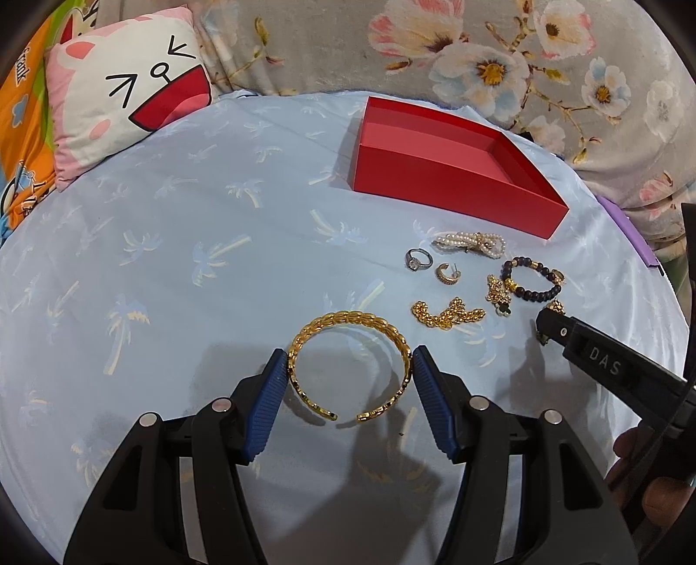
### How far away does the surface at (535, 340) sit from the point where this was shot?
Approximately 15.9 centimeters.

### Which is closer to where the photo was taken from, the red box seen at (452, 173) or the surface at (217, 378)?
The surface at (217, 378).

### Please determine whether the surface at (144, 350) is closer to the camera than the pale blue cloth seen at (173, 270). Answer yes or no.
Yes.

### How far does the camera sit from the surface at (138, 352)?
Approximately 11.7 centimeters.

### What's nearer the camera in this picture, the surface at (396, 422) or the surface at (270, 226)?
The surface at (396, 422).

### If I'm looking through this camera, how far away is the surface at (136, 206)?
Approximately 19.9 centimeters.

